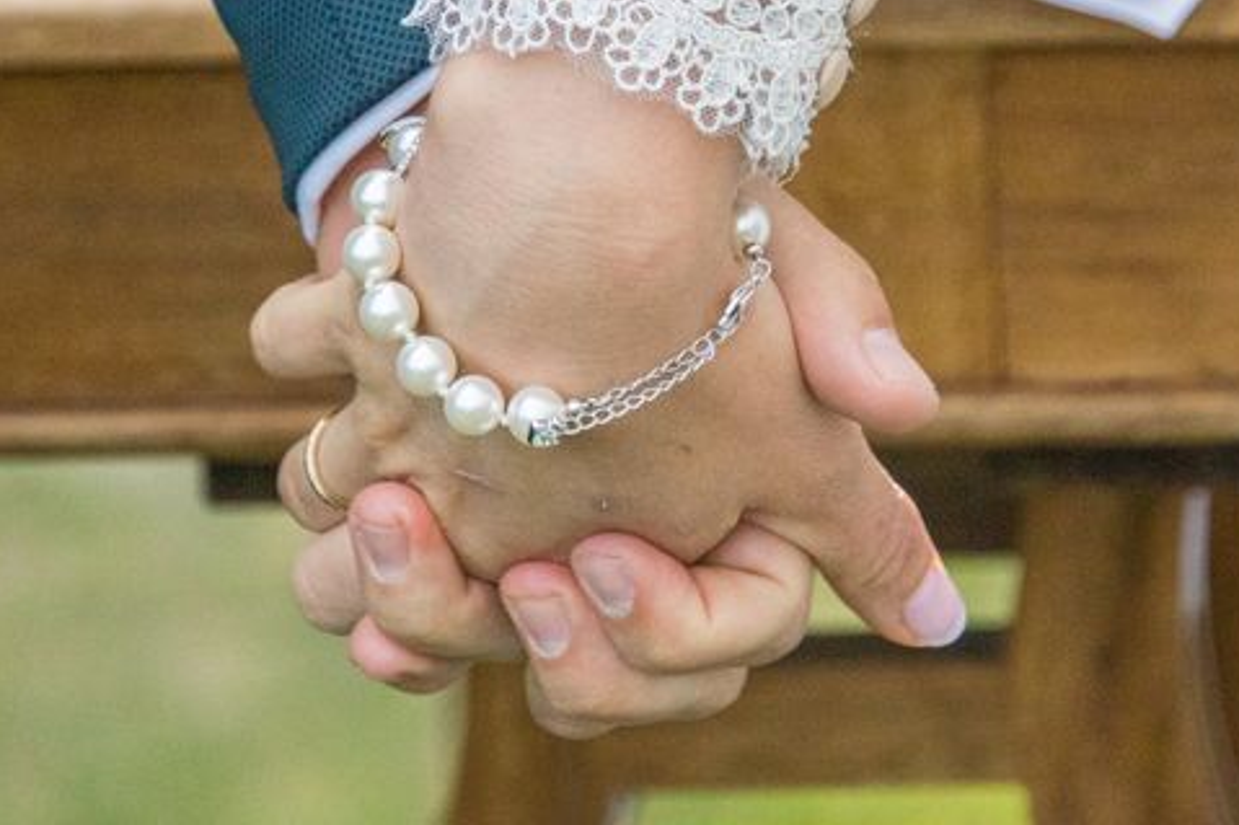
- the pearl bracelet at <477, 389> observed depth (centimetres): 71.2
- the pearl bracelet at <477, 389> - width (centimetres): 6.1
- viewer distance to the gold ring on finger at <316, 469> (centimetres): 77.7
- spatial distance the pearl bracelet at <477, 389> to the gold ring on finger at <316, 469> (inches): 2.9
